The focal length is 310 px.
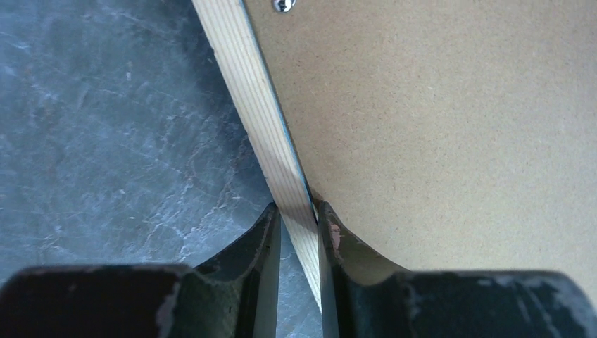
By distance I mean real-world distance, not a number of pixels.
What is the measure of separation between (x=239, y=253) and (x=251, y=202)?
2.96 inches

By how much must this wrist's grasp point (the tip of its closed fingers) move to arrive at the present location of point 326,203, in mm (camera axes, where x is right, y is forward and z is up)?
(12, -12, 4)

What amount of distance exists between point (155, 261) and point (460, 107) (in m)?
0.178

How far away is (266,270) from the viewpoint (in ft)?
0.231

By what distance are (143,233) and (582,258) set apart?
256mm

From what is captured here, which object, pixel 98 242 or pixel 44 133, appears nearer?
pixel 44 133

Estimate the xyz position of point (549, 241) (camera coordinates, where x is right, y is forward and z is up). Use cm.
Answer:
(14.6, 17.8, -4.2)

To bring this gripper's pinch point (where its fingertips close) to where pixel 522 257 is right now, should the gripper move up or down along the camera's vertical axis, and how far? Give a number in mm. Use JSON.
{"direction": "down", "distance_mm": 35}

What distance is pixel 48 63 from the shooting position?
0.119 m

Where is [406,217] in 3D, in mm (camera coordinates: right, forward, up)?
(57, 168, -26)

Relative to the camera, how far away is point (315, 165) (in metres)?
0.151

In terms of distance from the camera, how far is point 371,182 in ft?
0.516

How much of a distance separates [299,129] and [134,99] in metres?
0.073

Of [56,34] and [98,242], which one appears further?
[98,242]

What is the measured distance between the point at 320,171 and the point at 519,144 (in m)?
0.099

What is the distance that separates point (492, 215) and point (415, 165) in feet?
0.193

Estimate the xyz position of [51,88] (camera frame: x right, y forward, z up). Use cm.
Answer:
(-10.3, 12.4, 3.3)

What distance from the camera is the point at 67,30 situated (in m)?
0.115

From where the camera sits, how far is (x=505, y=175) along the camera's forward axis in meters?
0.158

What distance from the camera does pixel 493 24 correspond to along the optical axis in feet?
0.410

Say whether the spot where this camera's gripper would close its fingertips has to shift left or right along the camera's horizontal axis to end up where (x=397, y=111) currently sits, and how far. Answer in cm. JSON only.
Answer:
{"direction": "right", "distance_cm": 4.5}

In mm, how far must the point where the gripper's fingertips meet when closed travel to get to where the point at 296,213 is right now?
3

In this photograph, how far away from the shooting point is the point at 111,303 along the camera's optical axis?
32mm

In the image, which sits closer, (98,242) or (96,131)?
(96,131)

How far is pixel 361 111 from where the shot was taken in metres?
0.140
